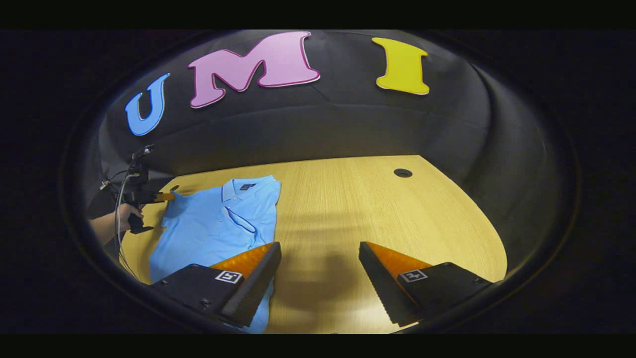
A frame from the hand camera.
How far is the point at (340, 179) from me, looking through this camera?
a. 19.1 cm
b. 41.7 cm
b
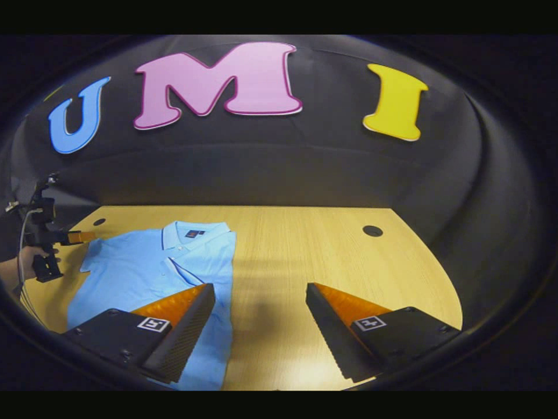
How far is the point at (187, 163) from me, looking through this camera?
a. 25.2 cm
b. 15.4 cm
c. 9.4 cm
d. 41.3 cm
d
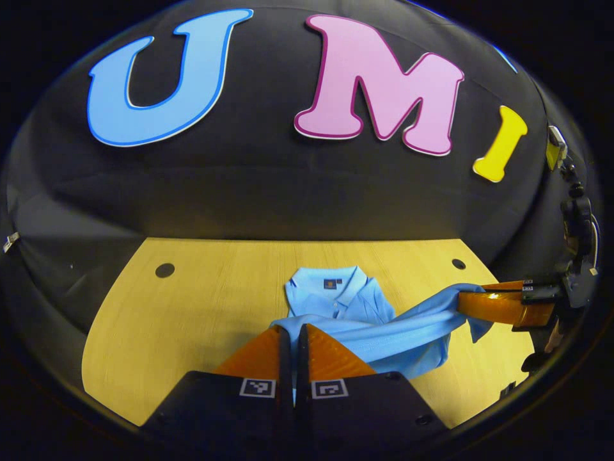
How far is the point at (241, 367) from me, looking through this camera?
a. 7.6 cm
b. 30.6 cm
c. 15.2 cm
a
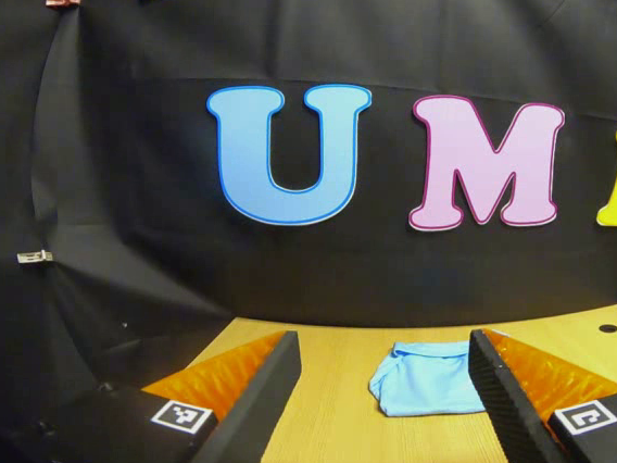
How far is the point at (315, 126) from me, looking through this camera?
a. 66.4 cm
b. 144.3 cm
a
